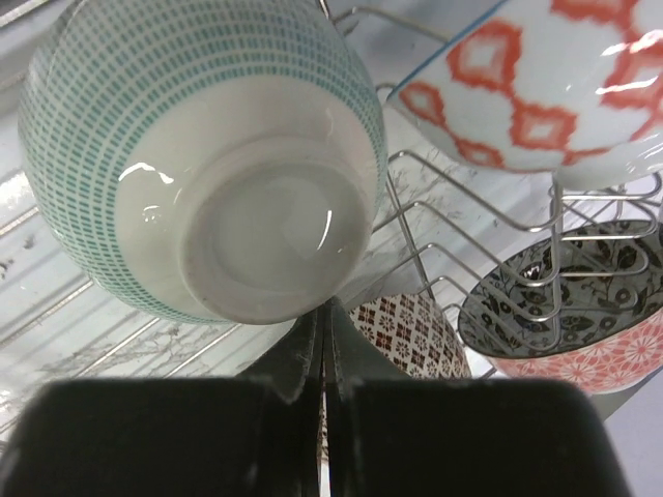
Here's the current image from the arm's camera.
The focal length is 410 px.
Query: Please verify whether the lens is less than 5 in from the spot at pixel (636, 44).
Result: Yep
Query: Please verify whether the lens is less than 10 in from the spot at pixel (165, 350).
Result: Yep
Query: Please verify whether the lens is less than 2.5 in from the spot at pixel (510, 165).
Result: Nope
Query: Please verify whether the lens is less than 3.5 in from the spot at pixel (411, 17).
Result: Nope
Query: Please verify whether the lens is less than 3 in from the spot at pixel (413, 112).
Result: Nope
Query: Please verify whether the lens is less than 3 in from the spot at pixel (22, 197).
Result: Nope
